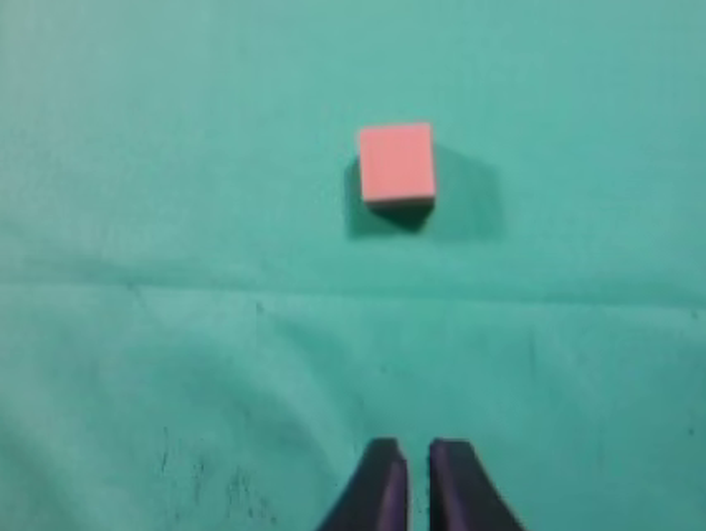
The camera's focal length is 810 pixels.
distance camera to the spot at pixel (695, 417):
342 mm
sensor-to-cube block at (395, 162) distance:
338 mm
